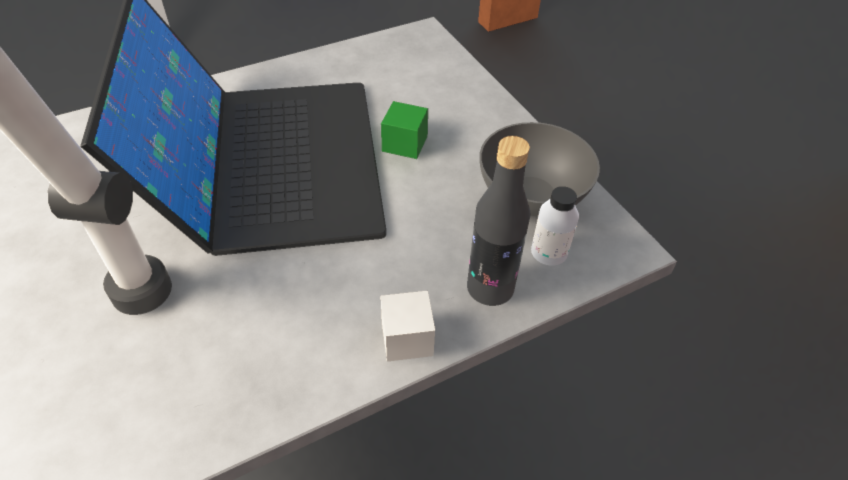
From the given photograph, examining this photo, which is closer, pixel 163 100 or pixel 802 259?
pixel 163 100

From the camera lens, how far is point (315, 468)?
1285 millimetres

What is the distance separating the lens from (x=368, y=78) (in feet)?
3.567

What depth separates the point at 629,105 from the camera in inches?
81.98

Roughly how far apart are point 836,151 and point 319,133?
1.728m

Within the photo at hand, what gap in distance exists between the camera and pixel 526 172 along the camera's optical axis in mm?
935

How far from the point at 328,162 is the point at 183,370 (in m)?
0.359

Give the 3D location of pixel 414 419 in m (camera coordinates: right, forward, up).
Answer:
(-0.020, 1.358, -0.381)

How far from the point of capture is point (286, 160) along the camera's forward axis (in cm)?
93.0

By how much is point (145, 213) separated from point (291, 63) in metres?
0.389

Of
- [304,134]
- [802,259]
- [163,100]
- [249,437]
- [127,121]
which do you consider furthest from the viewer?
[802,259]

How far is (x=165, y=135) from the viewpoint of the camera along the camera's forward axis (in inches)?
32.10

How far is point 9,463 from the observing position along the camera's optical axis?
0.647 metres

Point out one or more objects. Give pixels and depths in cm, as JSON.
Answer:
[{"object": "laptop", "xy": [232, 147], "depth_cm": 94.8}, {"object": "bottle", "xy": [555, 227], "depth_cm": 77.6}]

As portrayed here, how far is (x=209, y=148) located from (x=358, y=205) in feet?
0.770

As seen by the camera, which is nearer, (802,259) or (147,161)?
(147,161)

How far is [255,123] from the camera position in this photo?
98.3 cm

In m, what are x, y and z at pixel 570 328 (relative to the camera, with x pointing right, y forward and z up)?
(0.347, 1.516, -0.210)
